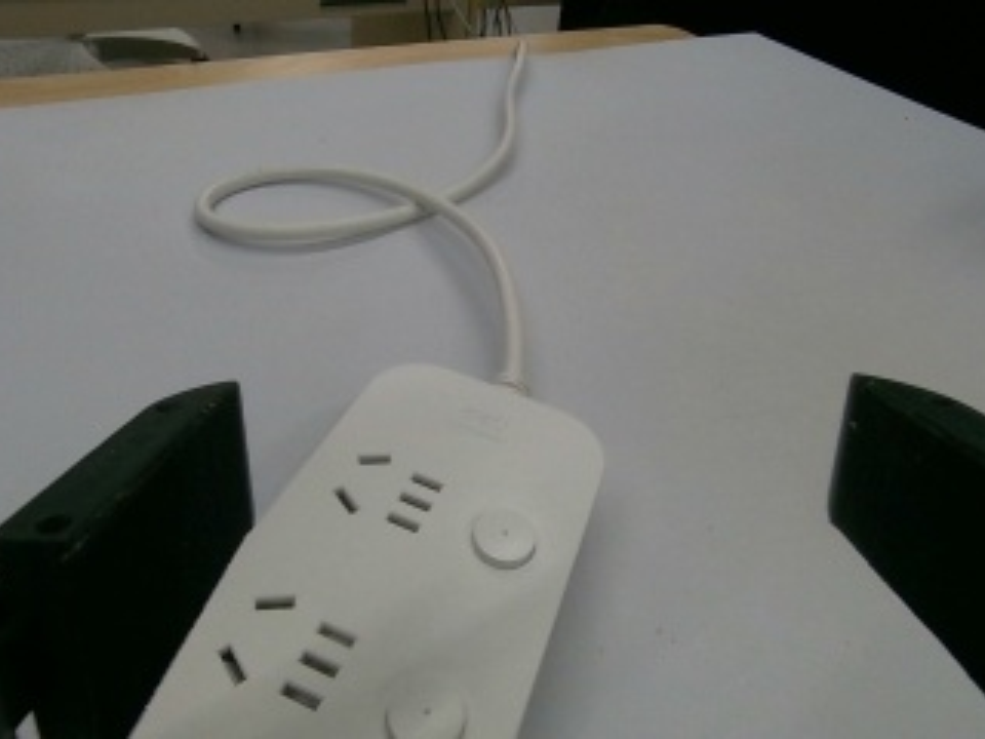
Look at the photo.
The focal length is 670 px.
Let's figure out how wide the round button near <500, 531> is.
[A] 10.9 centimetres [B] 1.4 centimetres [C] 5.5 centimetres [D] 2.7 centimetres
[B] 1.4 centimetres
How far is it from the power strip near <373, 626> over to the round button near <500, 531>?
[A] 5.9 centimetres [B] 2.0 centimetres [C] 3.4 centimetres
[C] 3.4 centimetres
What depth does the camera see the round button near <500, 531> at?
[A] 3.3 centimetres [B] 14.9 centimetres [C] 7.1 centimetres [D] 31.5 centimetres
[B] 14.9 centimetres
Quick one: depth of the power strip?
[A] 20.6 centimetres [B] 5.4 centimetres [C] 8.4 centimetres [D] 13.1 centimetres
[D] 13.1 centimetres
